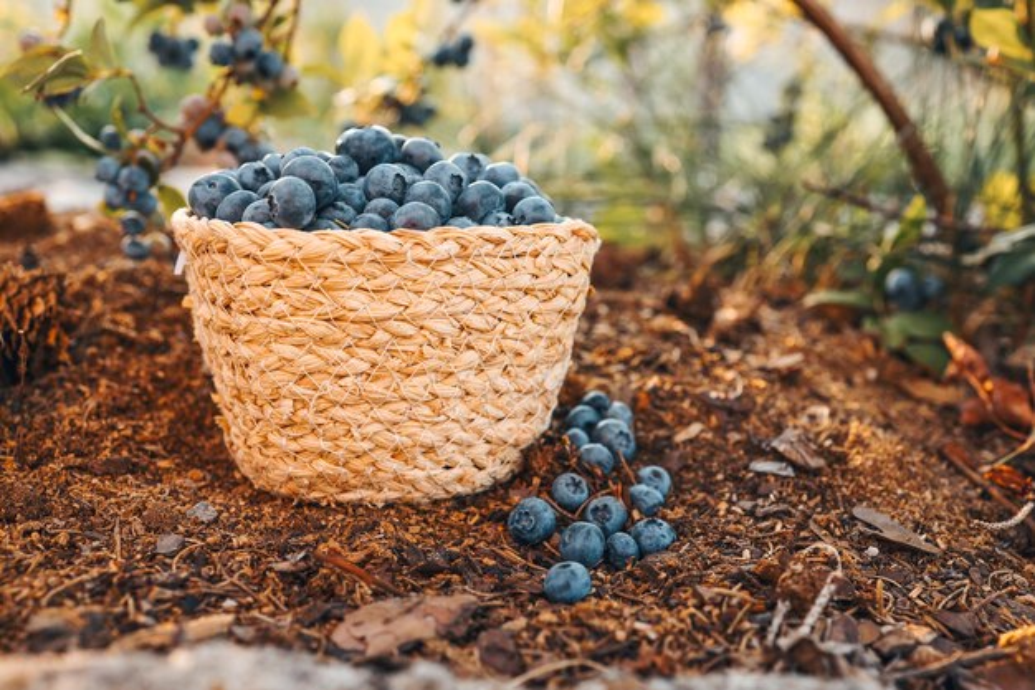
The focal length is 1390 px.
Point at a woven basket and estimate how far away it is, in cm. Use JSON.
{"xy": [384, 349], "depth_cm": 45.5}
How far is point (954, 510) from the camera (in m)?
0.515
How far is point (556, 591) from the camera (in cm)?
43.4
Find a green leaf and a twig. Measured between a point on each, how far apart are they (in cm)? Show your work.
Green leaf: at (839, 298), depth ≈ 64.8 cm
Twig: at (354, 570), depth ≈ 43.4 cm
Offset in the image plane ≈ 22.1 cm
Depth offset = 64.8 - 43.4 = 21.4 cm
Straight-line distance = √(offset in the image plane² + depth offset²) = √(22.1² + 21.4²) = 30.8 cm
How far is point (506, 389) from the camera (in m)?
0.478
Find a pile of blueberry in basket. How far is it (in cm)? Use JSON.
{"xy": [372, 189], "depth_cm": 46.4}
